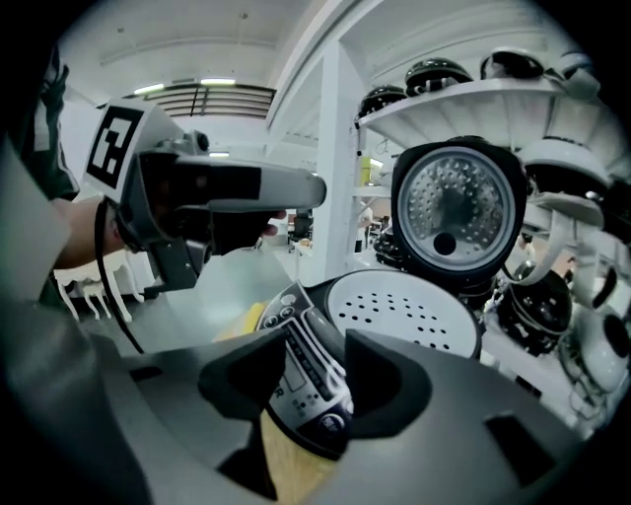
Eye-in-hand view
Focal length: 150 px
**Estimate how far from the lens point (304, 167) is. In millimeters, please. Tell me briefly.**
4218 mm or so.

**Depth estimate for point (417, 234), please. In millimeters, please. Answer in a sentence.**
It's roughly 305 mm from the lens.

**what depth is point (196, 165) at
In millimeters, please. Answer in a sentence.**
I'd say 64 mm.

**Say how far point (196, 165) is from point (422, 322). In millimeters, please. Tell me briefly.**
Approximately 336 mm.

